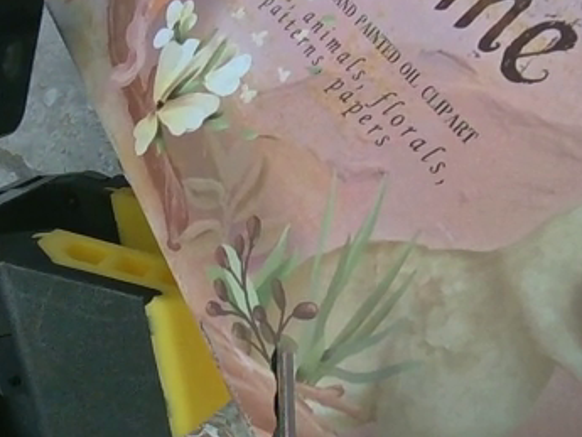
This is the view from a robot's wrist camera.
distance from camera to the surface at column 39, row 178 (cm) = 21.3
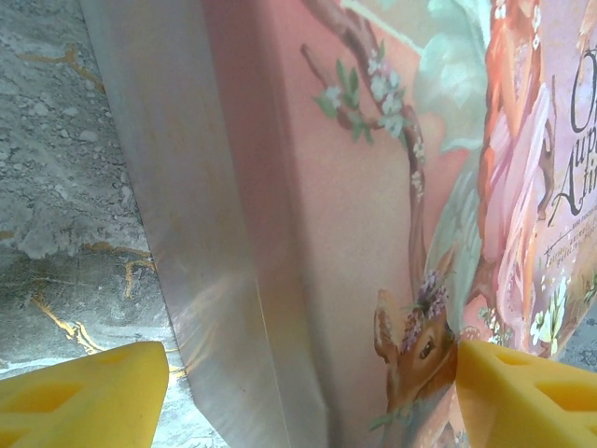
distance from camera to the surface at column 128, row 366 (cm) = 7.6
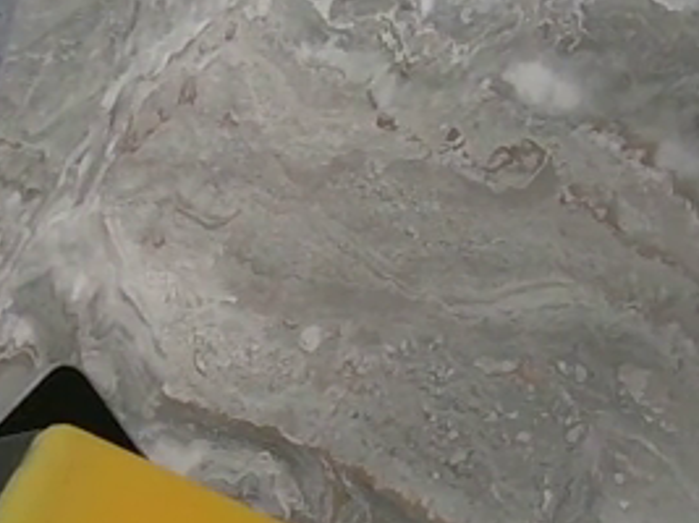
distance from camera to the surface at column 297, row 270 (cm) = 39.1
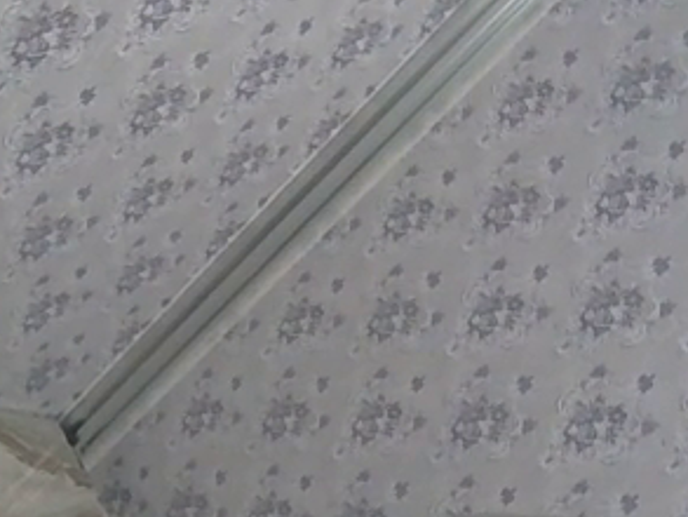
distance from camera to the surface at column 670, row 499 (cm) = 65.7
